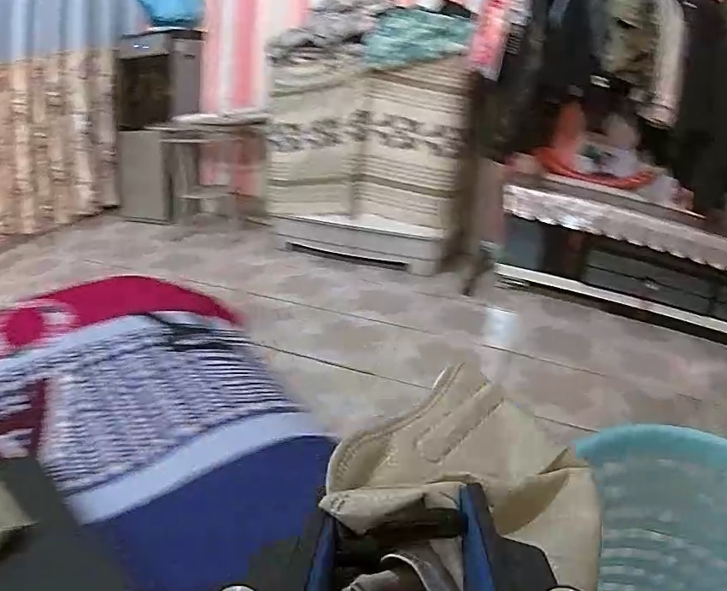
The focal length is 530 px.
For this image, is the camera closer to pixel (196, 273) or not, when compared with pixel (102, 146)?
Yes.
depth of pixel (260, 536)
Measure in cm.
24 cm.
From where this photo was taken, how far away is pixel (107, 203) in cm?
272 cm.
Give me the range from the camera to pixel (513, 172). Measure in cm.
201 cm.
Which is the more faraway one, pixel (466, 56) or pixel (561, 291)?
Pixel (561, 291).
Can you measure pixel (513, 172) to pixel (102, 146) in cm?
212 cm.
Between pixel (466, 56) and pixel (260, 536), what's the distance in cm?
176 cm.
